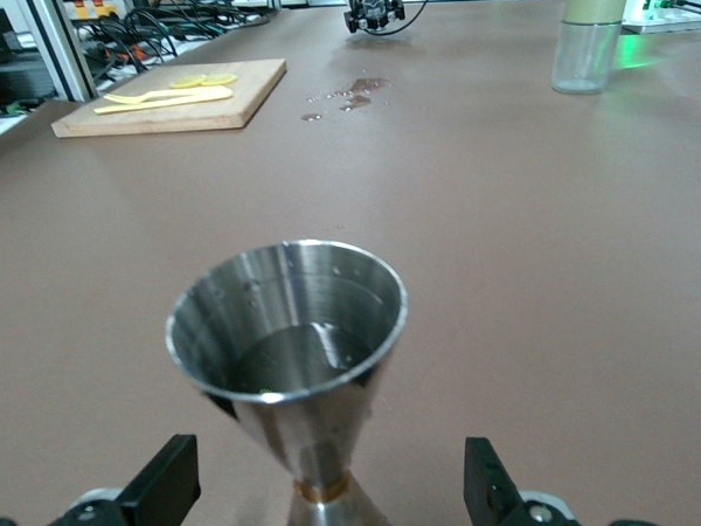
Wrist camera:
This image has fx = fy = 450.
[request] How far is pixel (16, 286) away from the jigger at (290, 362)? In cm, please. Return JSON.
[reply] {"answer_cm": 28.7}
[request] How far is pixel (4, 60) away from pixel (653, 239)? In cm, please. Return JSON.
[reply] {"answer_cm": 91.2}
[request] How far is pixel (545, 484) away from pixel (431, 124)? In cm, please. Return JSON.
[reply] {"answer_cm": 44.3}
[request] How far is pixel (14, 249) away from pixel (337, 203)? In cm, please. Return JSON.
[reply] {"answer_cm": 25.1}
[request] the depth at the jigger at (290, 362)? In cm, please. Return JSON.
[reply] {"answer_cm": 11.2}
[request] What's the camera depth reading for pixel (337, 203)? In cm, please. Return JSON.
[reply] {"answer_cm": 38.3}
